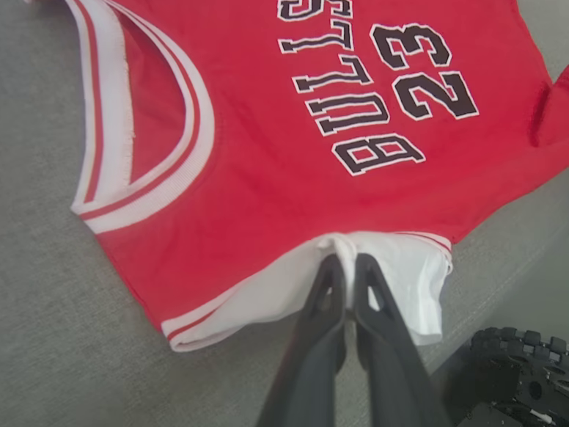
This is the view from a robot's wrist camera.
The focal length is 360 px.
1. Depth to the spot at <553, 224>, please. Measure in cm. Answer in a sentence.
The z-distance from the camera to the spot at <553, 224> is 27.9 cm.
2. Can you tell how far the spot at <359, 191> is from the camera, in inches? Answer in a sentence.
The depth of the spot at <359, 191> is 9.3 in.
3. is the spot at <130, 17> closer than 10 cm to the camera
No.
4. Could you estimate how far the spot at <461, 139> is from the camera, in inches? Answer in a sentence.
Looking through the camera, the spot at <461, 139> is about 10.7 in away.
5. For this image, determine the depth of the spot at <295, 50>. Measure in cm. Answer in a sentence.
Seen from the camera, the spot at <295, 50> lies at a depth of 25.7 cm.
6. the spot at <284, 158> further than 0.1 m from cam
Yes.
